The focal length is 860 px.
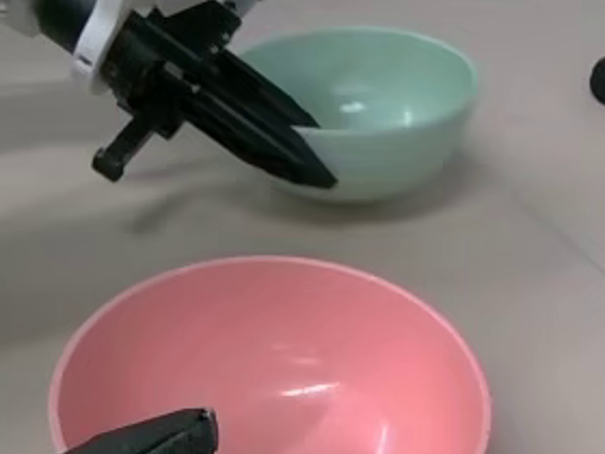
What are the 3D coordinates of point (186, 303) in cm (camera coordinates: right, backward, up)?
(-3.9, -30.7, -2.7)

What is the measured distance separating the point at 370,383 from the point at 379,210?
137 mm

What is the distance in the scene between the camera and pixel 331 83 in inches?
19.09

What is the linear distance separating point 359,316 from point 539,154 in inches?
9.26

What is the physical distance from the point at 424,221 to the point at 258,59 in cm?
12.0

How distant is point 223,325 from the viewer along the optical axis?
314 millimetres

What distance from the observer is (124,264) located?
394 millimetres

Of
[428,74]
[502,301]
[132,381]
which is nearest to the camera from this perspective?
[132,381]

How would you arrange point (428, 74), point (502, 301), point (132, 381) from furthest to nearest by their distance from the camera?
point (428, 74) → point (502, 301) → point (132, 381)

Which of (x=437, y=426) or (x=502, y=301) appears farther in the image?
(x=502, y=301)

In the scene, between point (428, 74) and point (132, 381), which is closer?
point (132, 381)

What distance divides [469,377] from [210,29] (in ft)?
0.653

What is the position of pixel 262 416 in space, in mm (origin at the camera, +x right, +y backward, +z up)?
(-14, -309, -69)

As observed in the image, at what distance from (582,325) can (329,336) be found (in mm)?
129

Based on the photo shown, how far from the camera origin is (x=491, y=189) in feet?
1.533

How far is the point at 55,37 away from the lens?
0.402 m

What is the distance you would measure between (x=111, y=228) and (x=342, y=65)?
0.523 ft

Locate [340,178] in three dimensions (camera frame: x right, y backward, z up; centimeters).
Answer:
(1.9, -41.3, 2.2)

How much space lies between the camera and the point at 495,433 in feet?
1.043

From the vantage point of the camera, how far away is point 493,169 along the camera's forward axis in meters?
0.483

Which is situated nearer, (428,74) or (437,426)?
(437,426)

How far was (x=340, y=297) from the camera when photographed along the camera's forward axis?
1.035 ft

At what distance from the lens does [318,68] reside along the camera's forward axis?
1.576ft
